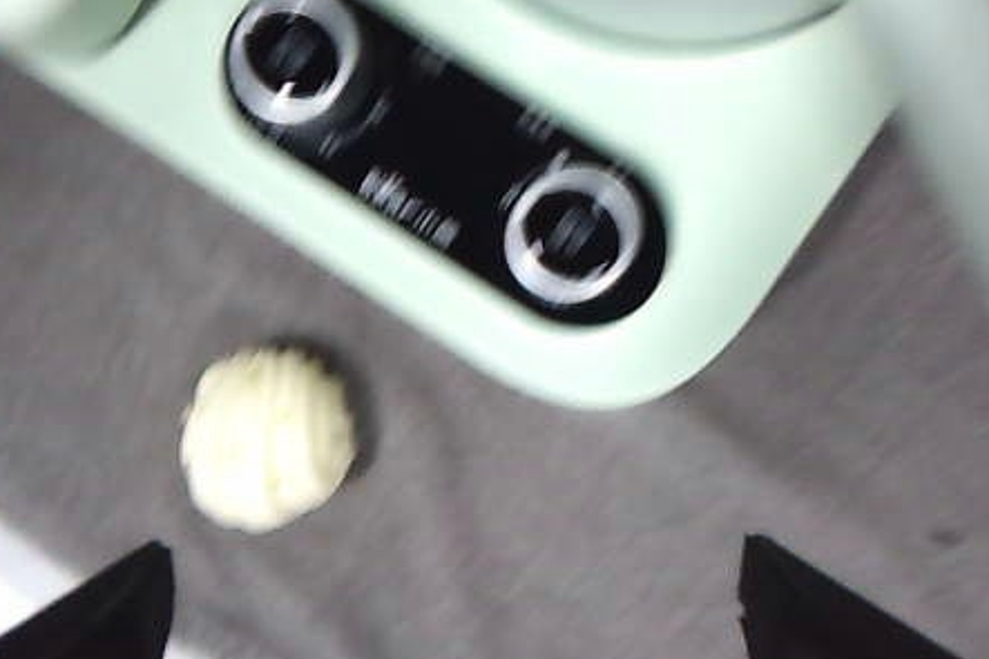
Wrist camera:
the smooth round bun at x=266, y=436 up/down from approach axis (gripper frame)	Down by 68 millimeters.
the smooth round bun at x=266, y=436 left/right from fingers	Left by 58 millimeters.
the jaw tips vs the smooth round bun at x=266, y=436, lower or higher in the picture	Lower.
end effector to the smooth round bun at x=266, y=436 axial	169 millimeters.
